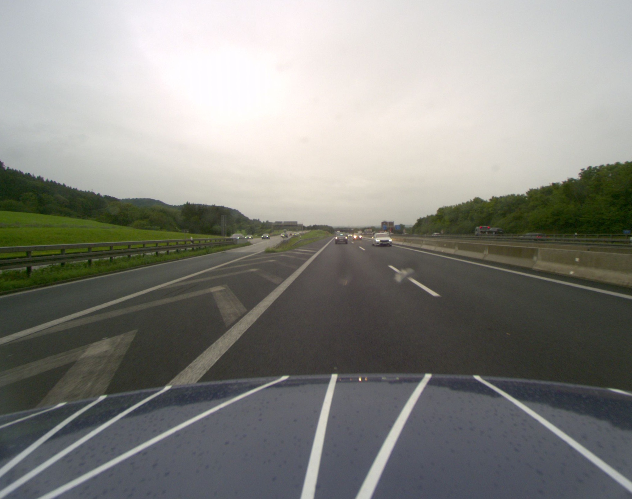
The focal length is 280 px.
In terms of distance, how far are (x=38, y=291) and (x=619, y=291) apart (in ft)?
55.6

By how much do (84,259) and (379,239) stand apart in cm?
2484

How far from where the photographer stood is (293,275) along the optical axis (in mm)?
11188

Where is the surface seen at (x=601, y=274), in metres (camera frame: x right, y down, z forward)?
(7.89, 0.69, 7.11)

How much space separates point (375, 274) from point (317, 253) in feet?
36.8

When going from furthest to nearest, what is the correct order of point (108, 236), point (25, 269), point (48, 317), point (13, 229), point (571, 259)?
1. point (108, 236)
2. point (13, 229)
3. point (25, 269)
4. point (571, 259)
5. point (48, 317)

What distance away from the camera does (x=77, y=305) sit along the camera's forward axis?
7567 millimetres

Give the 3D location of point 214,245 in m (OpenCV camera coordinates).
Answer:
(-9.72, -0.47, 27.85)

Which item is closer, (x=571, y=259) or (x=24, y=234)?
(x=571, y=259)

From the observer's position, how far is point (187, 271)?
13491 mm

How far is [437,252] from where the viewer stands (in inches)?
770

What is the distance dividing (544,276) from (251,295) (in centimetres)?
981

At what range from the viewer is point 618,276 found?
666 centimetres

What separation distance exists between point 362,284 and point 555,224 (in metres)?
64.3

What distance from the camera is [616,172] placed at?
1766 inches

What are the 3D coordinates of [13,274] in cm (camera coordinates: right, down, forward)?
(-1149, 93, 1155)

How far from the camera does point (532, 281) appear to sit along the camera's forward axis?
8292 mm

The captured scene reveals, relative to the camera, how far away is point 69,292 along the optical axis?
368 inches

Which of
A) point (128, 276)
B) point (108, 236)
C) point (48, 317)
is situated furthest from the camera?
point (108, 236)

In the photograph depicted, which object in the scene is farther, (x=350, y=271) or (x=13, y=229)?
(x=13, y=229)

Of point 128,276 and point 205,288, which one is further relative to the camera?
point 128,276

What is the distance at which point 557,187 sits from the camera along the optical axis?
61.6 m

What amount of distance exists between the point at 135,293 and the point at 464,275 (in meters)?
10.9
